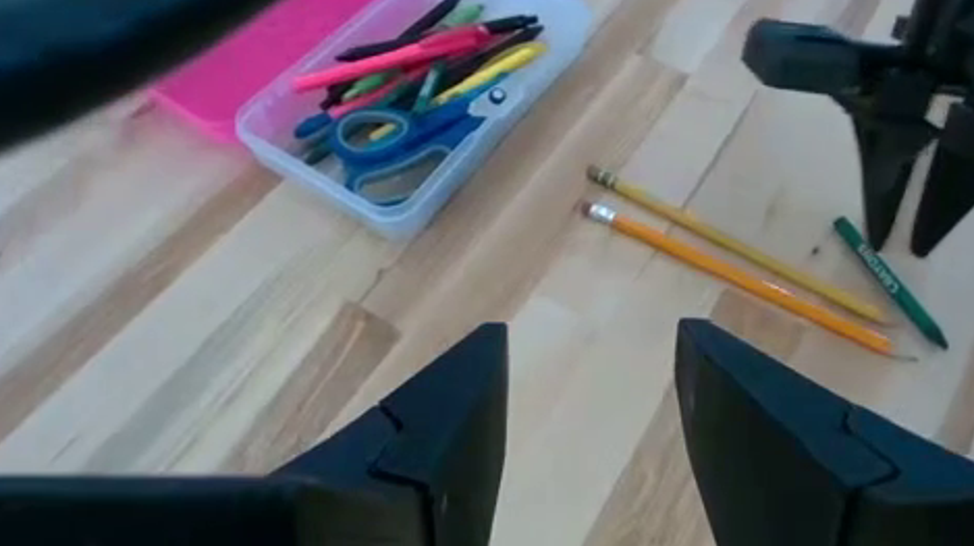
**Question:** Which way is the orange pencil @ [711, 264], left or right of the gripper jaws?
**Answer:** right

**Question:** Which way is the yellow pencil @ [601, 177], left or right of the gripper jaws?
**Answer:** right

**Question:** Which way is the green marker @ [877, 270], left or right of the gripper jaws?
**Answer:** right

